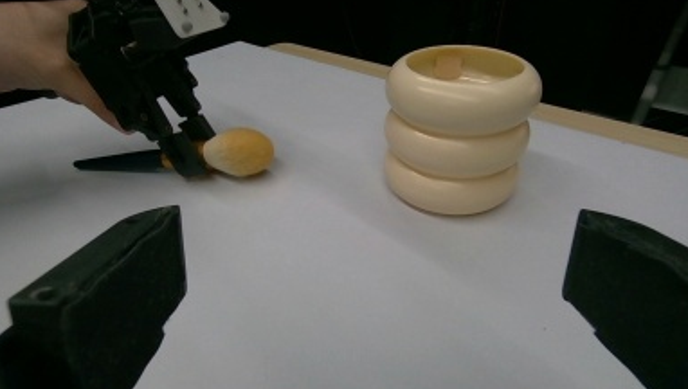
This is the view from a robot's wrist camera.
[INFO] point (63, 128) distance from viewpoint: 43 centimetres
[INFO] estimated depth of point (235, 94): 49 centimetres
[INFO] distance camera to point (44, 175): 35 centimetres
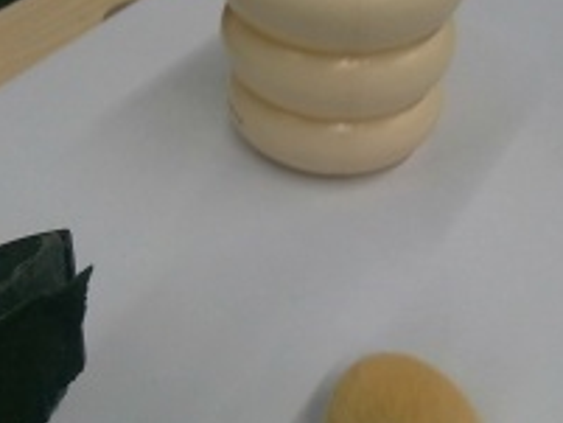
[INFO] point (547, 172) distance from viewpoint: 28 centimetres
[INFO] estimated depth of point (51, 379): 8 centimetres
[INFO] distance camera to point (385, 309): 23 centimetres
